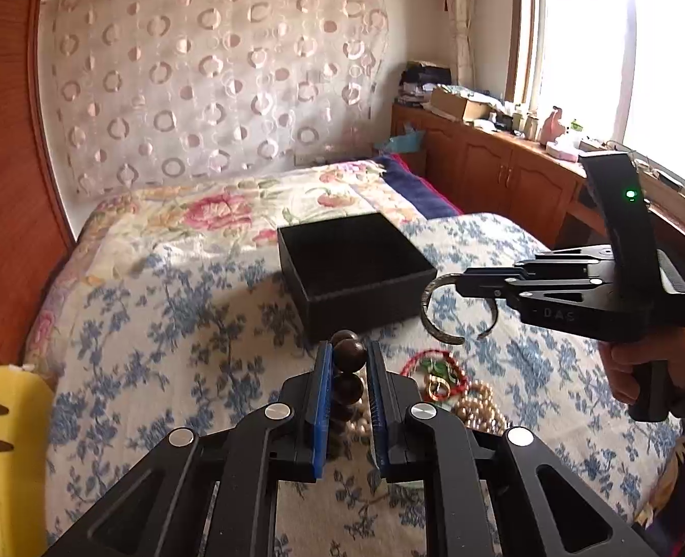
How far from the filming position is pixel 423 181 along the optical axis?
4.454 feet

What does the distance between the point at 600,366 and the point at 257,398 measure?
1.177 feet

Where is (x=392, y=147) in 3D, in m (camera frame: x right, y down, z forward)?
(0.306, -0.804, 1.805)

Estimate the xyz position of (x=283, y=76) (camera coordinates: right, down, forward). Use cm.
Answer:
(-39.2, -130.2, 171.0)

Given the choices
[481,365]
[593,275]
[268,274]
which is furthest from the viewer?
[268,274]

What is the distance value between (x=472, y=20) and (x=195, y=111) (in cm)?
200.6

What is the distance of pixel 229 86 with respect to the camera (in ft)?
5.318

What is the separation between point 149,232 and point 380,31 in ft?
6.458

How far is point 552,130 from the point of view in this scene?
47.83 inches

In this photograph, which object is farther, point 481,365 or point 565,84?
point 565,84

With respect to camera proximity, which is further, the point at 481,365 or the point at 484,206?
the point at 484,206

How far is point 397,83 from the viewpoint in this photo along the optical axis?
1.999 m

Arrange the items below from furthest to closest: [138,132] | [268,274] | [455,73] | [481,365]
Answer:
[455,73] > [138,132] > [268,274] > [481,365]

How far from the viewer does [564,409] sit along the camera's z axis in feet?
0.725

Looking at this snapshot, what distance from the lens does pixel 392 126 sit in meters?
2.190

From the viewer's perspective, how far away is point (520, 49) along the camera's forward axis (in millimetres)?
1344

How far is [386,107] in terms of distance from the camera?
2.090m

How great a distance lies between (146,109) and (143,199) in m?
0.867

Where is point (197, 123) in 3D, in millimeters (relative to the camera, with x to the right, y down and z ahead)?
(-930, -983, 1678)

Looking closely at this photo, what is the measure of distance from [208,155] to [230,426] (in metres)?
2.027

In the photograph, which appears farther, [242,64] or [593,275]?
[242,64]

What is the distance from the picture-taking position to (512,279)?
0.201m

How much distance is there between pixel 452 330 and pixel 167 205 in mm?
1246
